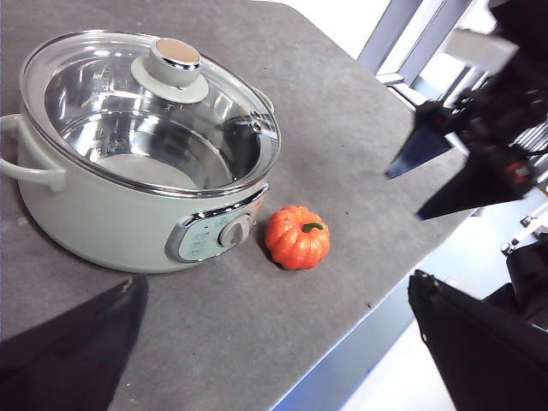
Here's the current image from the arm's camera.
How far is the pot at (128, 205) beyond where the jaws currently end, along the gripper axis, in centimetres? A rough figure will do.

18

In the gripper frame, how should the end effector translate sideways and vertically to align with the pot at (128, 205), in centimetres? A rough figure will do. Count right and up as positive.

[-12, -4]

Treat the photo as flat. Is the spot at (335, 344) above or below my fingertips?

below

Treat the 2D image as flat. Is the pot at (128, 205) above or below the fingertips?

above

